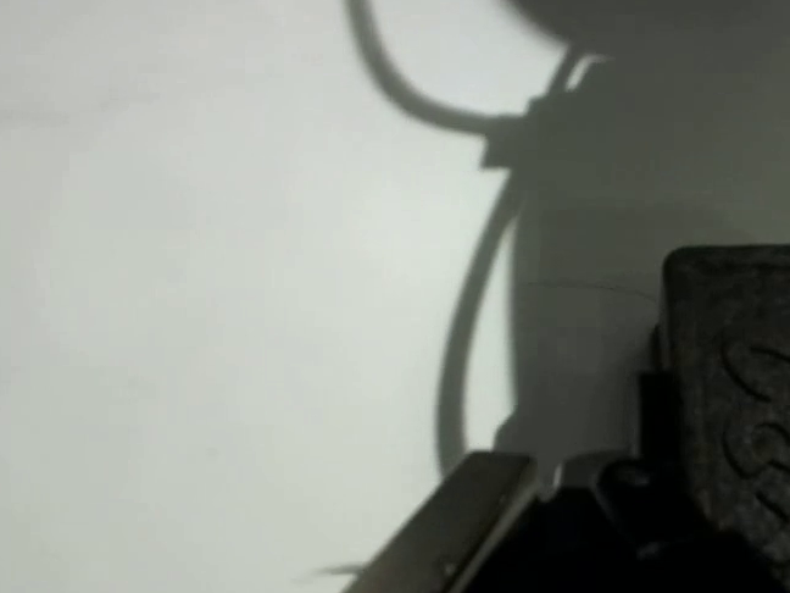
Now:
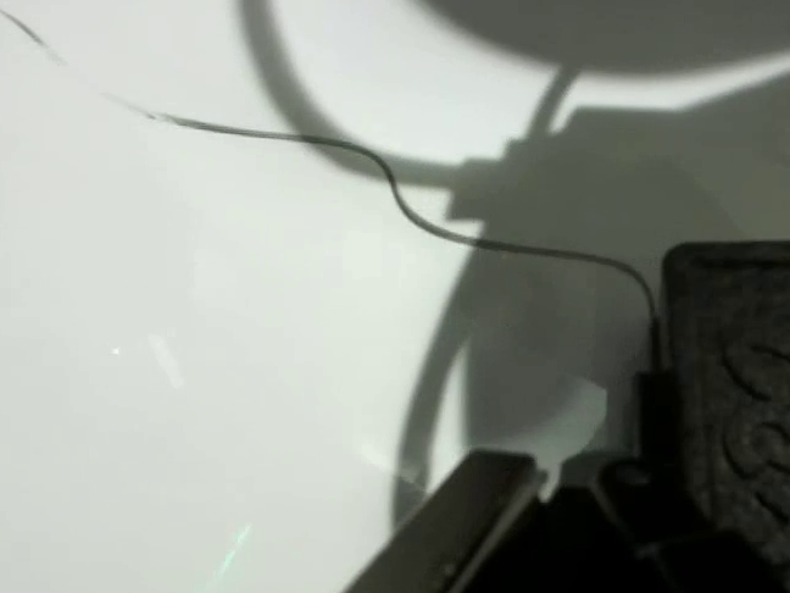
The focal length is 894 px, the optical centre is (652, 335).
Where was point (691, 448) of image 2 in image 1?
on the gripper
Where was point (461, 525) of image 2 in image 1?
on the gripper
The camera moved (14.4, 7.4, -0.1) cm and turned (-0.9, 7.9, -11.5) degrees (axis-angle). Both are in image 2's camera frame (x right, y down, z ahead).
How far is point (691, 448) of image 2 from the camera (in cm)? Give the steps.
In image 1: it moves with the camera, so can't triangulate
Depth by eye ≈ 15.2 cm
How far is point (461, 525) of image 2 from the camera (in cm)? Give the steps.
In image 1: it moves with the camera, so can't triangulate
Depth by eye ≈ 10.9 cm
